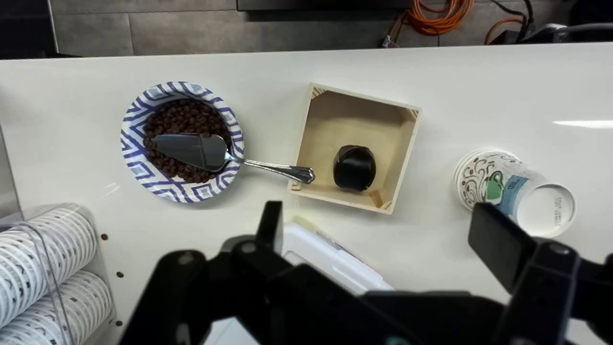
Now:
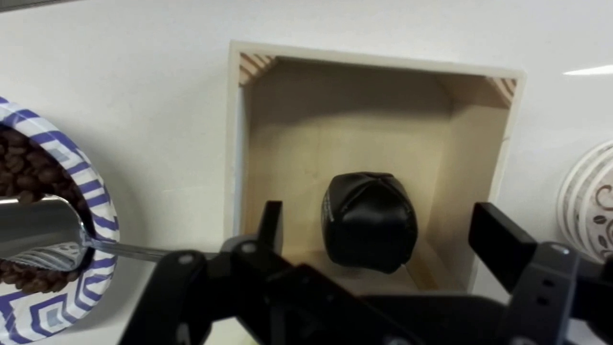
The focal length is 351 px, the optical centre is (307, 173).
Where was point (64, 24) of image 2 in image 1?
[233, 62]
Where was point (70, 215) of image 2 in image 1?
[222, 145]
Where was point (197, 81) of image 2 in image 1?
[285, 94]
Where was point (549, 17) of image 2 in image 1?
[450, 86]
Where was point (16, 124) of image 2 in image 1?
[215, 102]
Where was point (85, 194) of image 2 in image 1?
[232, 136]
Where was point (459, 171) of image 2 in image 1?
[399, 150]
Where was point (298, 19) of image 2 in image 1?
[335, 72]
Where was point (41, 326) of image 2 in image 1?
[199, 194]
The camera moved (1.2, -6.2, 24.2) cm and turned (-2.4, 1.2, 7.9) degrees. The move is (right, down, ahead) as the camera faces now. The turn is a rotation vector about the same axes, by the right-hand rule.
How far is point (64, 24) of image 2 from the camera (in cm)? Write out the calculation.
Match in image 1: (233, 62)
Lens distortion: small
With the camera's turn undone = (233, 62) rotated by (2.4, -1.2, -7.9) degrees = (208, 57)
Parallax in x = 208 - 64 = 144 px
Pixels from centre = 208 - 307 = -99 px
Depth = (focal length * move right - pixels from centre * move ahead) / parallax = (351 * 1.2 - (-99) * 24.2) / 144 = (421.2 - (-2395.8)) / 144 = 2817 / 144 = 19.6 cm
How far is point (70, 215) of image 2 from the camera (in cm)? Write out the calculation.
Match in image 1: (222, 145)
Lens distortion: small
With the camera's turn undone = (222, 145) rotated by (2.4, -1.2, -7.9) degrees = (210, 143)
Parallax in x = 210 - 70 = 140 px
Pixels from centre = 210 - 307 = -97 px
Depth = (focal length * move right - pixels from centre * move ahead) / parallax = (351 * 1.2 - (-97) * 24.2) / 140 = (421.2 - (-2347.4)) / 140 = 2768.6 / 140 = 19.8 cm
